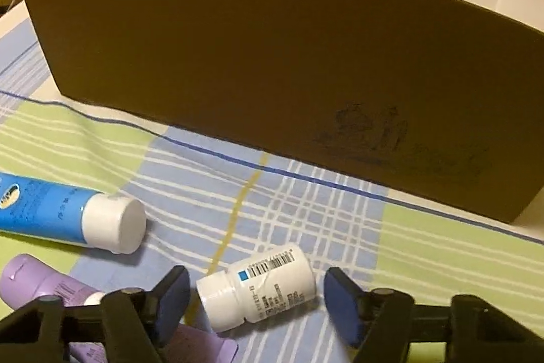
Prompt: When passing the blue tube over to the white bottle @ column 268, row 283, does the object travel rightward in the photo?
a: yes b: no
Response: a

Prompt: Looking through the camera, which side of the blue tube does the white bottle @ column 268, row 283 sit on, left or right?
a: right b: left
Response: a

